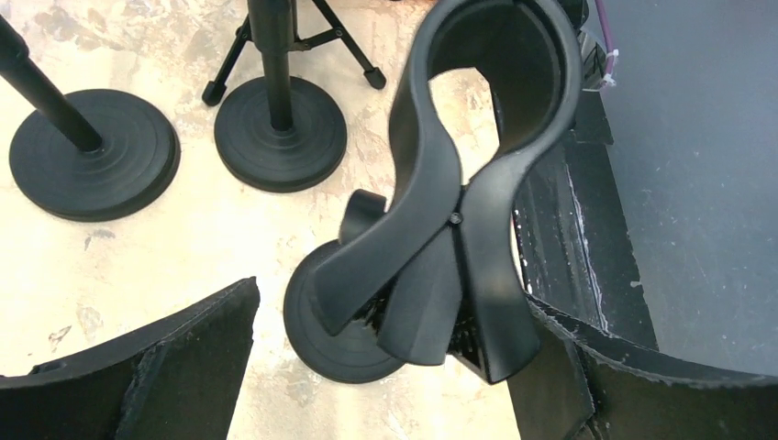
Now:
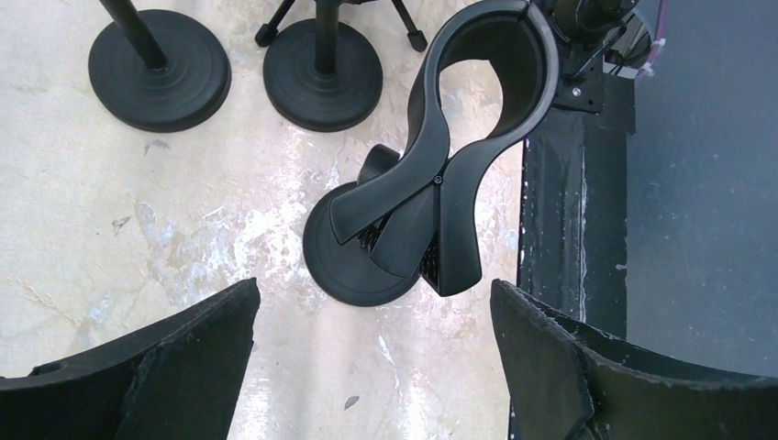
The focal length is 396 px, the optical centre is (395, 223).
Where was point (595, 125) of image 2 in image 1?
[573, 141]
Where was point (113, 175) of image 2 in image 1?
[47, 279]
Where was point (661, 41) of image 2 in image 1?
[615, 52]
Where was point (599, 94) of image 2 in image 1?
hidden
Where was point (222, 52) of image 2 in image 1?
[167, 124]
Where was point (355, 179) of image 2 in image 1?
[335, 237]
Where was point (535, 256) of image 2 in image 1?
[543, 288]
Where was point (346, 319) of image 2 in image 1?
[347, 402]
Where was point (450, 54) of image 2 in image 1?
[435, 58]
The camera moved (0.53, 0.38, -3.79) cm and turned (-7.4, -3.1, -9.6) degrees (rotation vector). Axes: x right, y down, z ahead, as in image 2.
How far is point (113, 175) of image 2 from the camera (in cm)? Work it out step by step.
In image 1: (47, 279)
Lens distortion: small
With the camera's turn undone = (47, 279) rotated by (7.4, 3.1, 9.6) degrees = (83, 172)
Disparity in x = 83 - 113 = -30 px
Pixels from centre = 83 - 395 = -312 px
Depth = (focal length * move right - pixels from centre * move ahead) / disparity = (396 * 0.53 - (-312) * (-3.79)) / (-30) = (209.88 - 1182.48) / (-30) = -972.6 / (-30) = 32.4 cm
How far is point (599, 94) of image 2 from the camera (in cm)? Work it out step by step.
In image 1: hidden, so can't triangulate
Depth ≈ 41.6 cm
